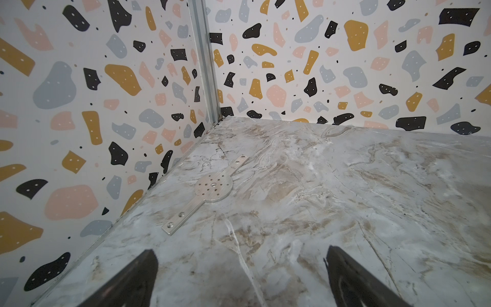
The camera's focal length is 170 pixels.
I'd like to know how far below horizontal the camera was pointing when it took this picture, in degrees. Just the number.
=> 33
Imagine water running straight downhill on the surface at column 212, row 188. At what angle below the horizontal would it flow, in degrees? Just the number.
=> 1
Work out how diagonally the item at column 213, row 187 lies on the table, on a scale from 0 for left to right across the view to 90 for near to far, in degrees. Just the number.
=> 59
